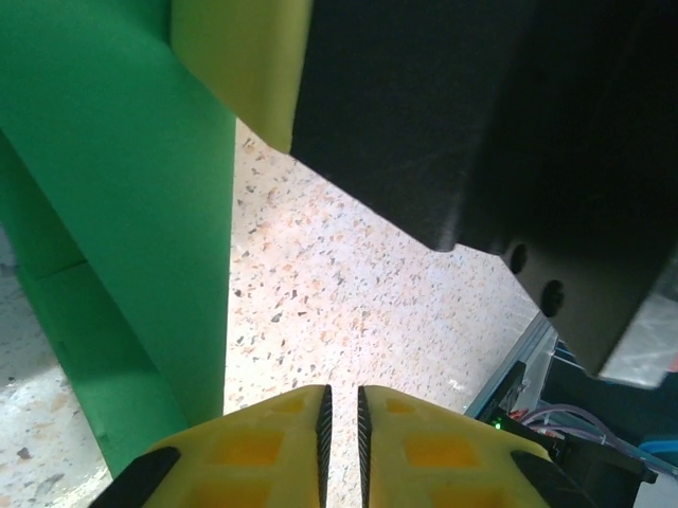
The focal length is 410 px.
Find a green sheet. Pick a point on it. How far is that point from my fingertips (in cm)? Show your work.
Where the fingertips would meet: pixel (344, 404), depth ≈ 9.3 cm
Green sheet: pixel (119, 137), depth ≈ 8.2 cm
Ahead = object depth − fingertip depth = 8.2 − 9.3 = -1.1 cm
Right of the fingertips ≈ -4.6 cm
Down from the fingertips ≈ -5.8 cm
Straight-line distance = √(ahead² + right² + down²) = √((-1.1)² + (-4.6)² + (-5.8)²) = 7.5 cm
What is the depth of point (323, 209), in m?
0.14
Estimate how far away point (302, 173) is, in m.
0.13
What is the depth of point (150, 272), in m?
0.10
